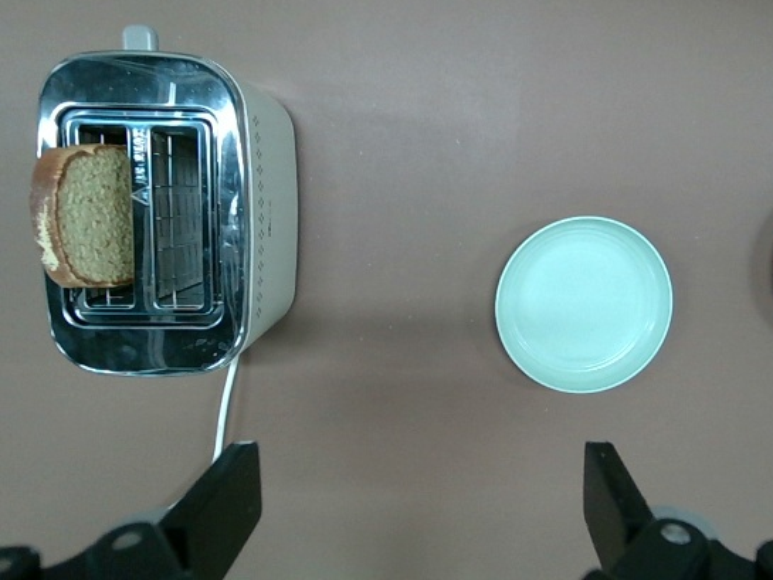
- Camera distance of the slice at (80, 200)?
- 38.4 centimeters
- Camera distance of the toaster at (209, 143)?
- 40.8 centimeters
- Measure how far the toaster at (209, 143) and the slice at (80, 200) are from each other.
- 9.5 centimeters
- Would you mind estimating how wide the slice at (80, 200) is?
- 7.3 centimeters
